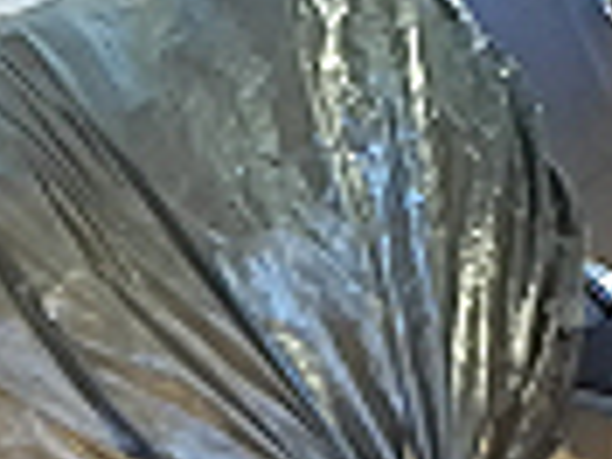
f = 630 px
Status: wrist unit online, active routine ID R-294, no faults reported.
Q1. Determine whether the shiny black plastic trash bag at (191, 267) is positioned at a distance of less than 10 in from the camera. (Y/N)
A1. Y

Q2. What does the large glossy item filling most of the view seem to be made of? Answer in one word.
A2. Plastic

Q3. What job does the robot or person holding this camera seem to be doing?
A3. Possibly handling a bag

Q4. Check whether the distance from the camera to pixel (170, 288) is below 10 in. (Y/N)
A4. Y

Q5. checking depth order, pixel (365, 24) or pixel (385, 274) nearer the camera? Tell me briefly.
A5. For pixel (365, 24) versus pixel (385, 274), closer to the camera is pixel (385, 274).

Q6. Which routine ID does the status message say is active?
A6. R-294

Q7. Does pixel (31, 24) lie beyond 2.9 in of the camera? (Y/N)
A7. Y

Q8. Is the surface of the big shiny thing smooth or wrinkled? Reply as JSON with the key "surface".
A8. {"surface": "wrinkled"}

